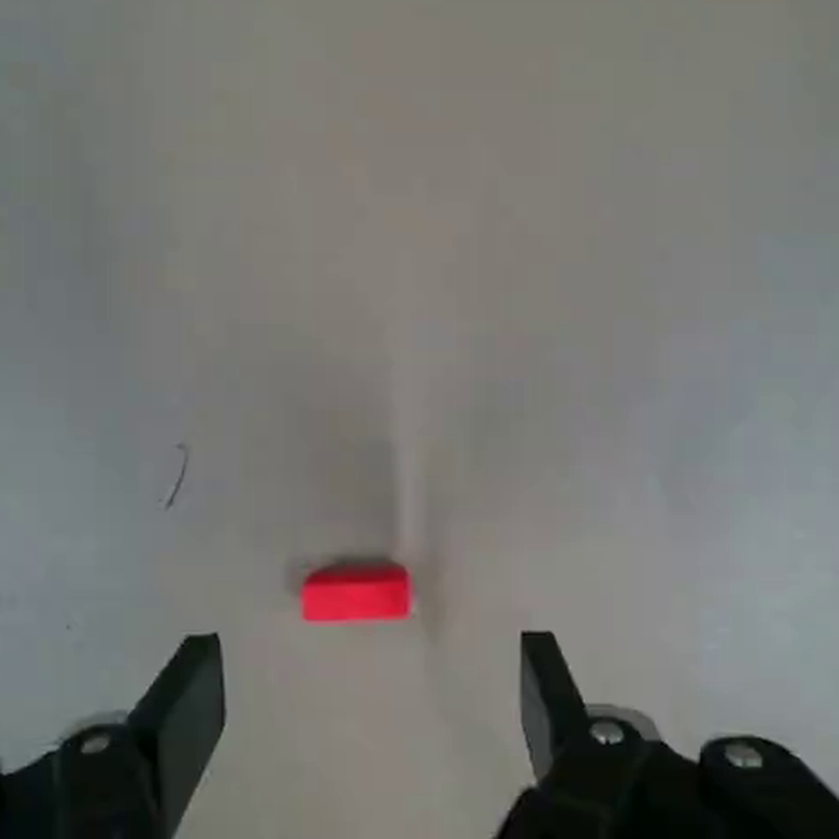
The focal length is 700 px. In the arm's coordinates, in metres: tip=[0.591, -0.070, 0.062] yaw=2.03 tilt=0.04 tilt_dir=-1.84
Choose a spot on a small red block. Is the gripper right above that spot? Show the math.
Small red block: pixel (346, 591)
Going straight down, the gripper lands at: (390, 583)
Gap right in the picture ~ -0.012 m
Gap up in the picture ~ -0.002 m
Picture right, in the arm's axes = (cos(yaw), sin(yaw)) = (cos(2.03), sin(2.03)) = (-0.443, 0.896)
Picture up, in the arm's axes = (-sin(yaw), cos(yaw)) = (-0.896, -0.443)
Move = gap right * picture right + gap up * picture up = -0.012 * (-0.443, 0.896) + (-0.002) * (-0.896, -0.443) = (0.007, -0.010) m
Target = tip + move = (0.591, -0.070) + (0.007, -0.010) = (0.598, -0.080) m
Length of the move = sqrt(0.007**2 + (-0.010)**2) = 0.012 m
Lined up (within 0.02 m)? 0.012 < 0.02, so yes
